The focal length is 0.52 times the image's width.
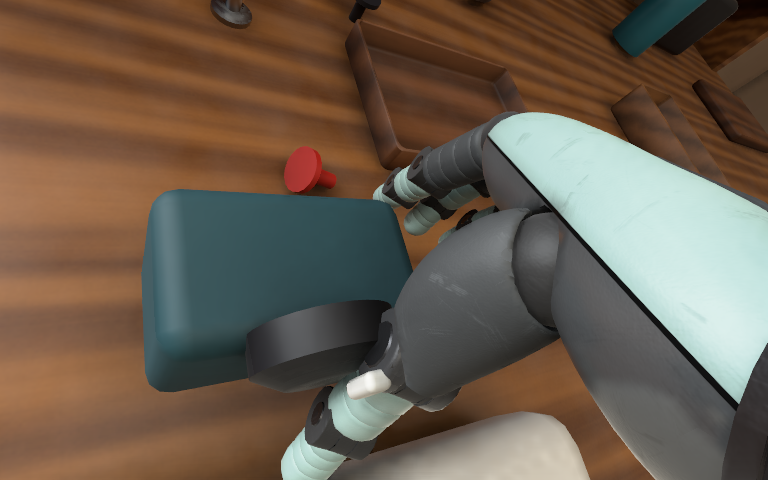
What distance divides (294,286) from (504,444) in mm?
119

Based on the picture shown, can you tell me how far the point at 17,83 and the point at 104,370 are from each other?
0.147 metres

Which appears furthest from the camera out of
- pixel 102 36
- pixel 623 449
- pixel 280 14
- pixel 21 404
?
pixel 280 14

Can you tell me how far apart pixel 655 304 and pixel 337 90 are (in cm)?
29.7

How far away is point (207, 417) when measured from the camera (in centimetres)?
17.5

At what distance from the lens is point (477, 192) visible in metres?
0.183

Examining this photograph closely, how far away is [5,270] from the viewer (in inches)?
6.43

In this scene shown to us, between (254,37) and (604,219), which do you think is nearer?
(604,219)

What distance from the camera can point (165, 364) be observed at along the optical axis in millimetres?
111

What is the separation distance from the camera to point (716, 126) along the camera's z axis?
2.868ft

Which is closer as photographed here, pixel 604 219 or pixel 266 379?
pixel 604 219

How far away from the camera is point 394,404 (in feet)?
0.347

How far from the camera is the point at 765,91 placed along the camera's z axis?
5.945ft

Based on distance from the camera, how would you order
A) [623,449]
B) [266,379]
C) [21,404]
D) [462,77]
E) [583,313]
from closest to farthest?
1. [583,313]
2. [266,379]
3. [21,404]
4. [623,449]
5. [462,77]

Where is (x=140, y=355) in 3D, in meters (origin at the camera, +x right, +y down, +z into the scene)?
(-0.102, 0.048, 0.173)

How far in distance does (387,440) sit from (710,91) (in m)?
1.070

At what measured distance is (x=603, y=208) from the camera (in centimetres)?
6.6

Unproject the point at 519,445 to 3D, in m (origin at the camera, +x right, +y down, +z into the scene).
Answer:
(0.058, 0.088, 0.177)

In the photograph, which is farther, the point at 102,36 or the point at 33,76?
the point at 102,36

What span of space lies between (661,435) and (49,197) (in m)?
0.229

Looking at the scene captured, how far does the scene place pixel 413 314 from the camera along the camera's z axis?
9.0 cm

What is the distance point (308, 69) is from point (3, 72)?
6.85 inches

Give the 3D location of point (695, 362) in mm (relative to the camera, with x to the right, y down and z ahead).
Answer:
(35, 14, 47)
